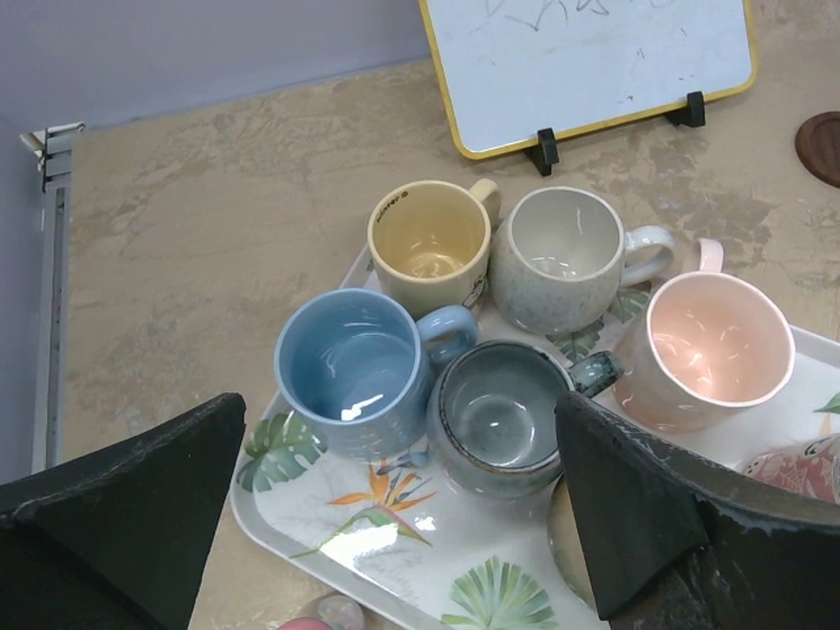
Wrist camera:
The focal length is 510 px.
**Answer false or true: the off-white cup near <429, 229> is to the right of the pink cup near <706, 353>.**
false

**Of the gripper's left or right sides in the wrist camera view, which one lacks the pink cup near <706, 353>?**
left

